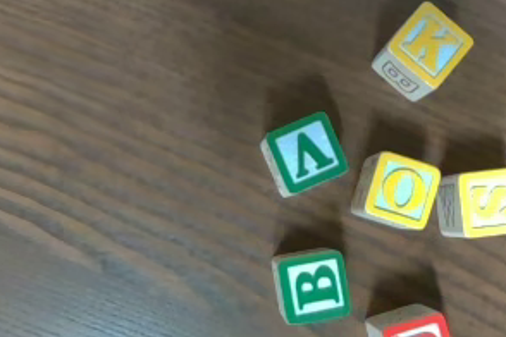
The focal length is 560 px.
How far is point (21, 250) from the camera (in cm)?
28.2
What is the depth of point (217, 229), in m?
0.284
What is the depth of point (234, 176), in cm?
28.5
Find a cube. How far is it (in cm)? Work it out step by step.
Pixel: (419, 57)
Edge pixels: (398, 32), (446, 74)
Size in the image = √((446 − 398)² + (74 − 32)²) = 64 px
True size ≈ 2.9 cm
Depth = focal length × true size / size in the image = 560 × 2.9 / 64 = 25.4 cm
